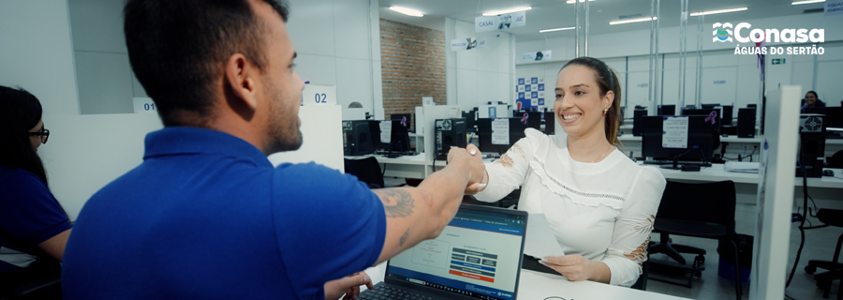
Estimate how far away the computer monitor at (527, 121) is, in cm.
637.5
